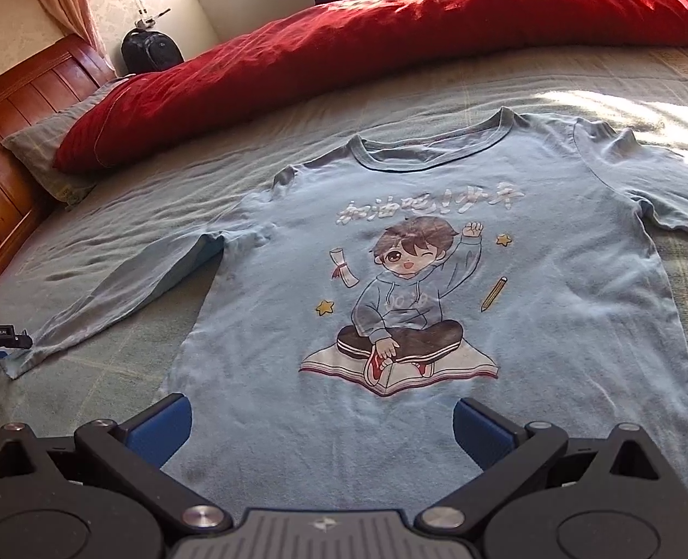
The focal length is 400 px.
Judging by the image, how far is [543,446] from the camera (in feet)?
0.246

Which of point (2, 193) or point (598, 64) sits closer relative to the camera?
point (598, 64)

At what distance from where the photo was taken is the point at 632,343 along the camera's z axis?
18.5cm

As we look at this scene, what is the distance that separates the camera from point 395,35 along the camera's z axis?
62.0 centimetres

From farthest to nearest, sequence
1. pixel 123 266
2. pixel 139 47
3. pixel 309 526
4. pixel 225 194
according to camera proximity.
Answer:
1. pixel 139 47
2. pixel 225 194
3. pixel 123 266
4. pixel 309 526

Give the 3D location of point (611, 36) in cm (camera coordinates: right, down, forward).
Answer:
(46.9, -43.1, 49.9)

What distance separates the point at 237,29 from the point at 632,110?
2.563m

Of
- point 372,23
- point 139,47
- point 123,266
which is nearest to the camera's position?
point 123,266

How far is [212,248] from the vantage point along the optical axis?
0.396m

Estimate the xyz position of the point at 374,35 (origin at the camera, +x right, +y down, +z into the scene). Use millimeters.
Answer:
(59, -438, 632)

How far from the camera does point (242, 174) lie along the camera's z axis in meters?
0.581

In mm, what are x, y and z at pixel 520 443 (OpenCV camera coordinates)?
(42, 38, 84)

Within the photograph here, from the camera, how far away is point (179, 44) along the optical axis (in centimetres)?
194.5

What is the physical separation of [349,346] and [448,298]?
0.072m

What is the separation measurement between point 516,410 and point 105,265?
576mm

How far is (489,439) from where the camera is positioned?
0.099 m

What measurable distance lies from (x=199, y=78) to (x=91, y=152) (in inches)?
16.81

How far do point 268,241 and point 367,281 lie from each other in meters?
0.132

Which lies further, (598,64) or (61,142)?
(61,142)

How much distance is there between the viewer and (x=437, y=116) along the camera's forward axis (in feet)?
1.597

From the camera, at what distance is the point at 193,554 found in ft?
0.144

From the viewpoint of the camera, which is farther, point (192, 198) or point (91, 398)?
point (192, 198)

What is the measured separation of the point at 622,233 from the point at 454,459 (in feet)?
0.637
